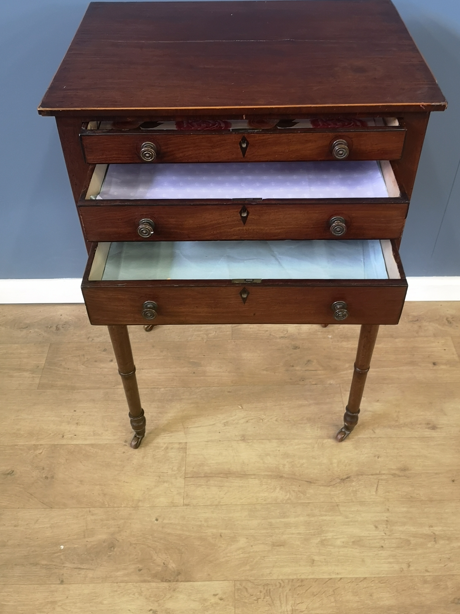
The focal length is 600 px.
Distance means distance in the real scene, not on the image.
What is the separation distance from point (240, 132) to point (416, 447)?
936 mm

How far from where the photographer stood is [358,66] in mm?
1079

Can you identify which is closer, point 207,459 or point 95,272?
point 95,272

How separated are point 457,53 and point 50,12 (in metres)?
0.94

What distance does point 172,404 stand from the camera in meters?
1.63

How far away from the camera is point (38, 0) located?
1.31 meters

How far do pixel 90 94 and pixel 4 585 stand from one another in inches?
40.4

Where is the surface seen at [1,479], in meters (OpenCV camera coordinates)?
(-0.55, 0.42, 1.48)

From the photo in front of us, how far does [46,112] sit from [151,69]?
0.21 metres

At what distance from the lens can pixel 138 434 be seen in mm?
1523

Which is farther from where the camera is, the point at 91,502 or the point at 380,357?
the point at 380,357

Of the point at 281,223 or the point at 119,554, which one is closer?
the point at 281,223

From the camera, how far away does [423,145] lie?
153 centimetres

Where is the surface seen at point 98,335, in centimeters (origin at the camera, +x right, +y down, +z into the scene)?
(-39, 8, 181)

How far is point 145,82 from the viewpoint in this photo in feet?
3.45

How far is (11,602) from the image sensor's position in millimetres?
1287

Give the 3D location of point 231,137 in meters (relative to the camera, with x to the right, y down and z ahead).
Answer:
(0.00, -0.29, 1.03)

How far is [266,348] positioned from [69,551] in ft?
2.43

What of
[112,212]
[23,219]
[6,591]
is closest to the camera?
[112,212]

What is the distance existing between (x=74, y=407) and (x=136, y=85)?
917 mm

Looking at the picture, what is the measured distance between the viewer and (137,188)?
1.17 m

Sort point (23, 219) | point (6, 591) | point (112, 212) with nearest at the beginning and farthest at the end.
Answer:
point (112, 212) → point (6, 591) → point (23, 219)

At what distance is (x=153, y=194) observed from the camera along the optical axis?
115 centimetres
